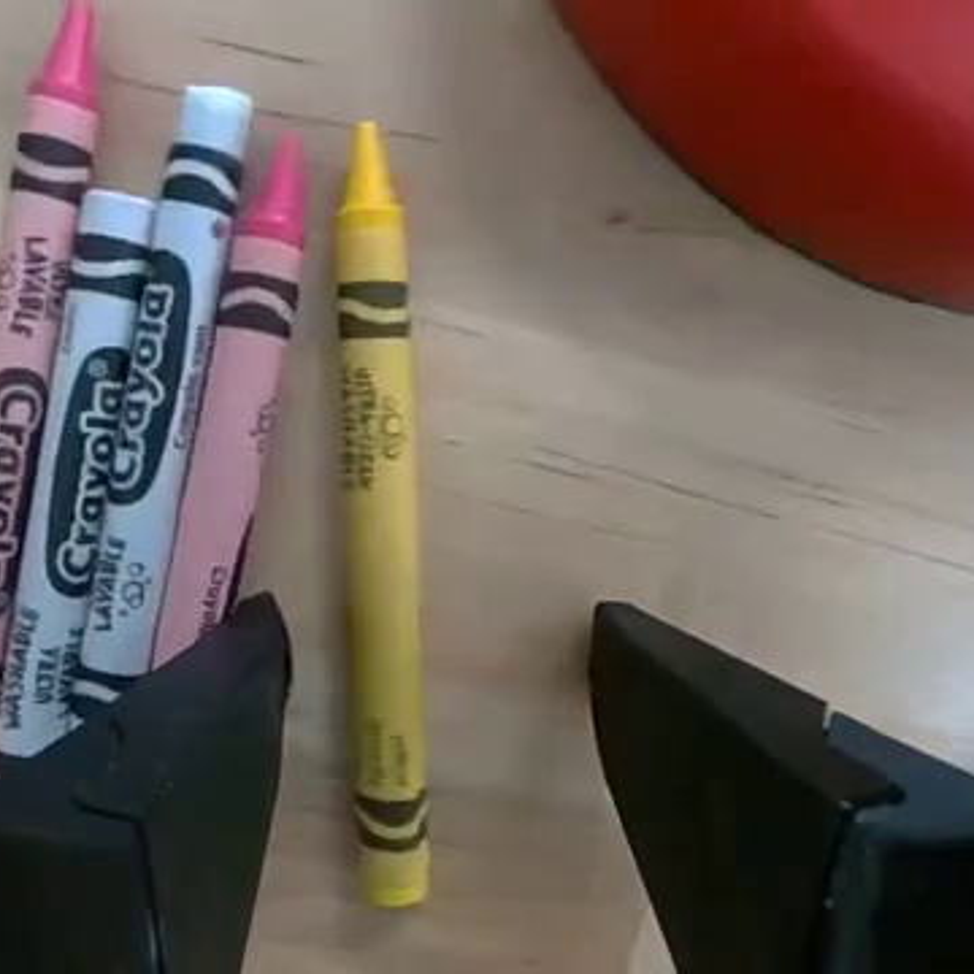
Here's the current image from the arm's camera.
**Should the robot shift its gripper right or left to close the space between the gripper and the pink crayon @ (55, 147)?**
left

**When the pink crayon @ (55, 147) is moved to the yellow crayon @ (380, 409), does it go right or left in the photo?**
right

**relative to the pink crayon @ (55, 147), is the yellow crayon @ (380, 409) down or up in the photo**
down

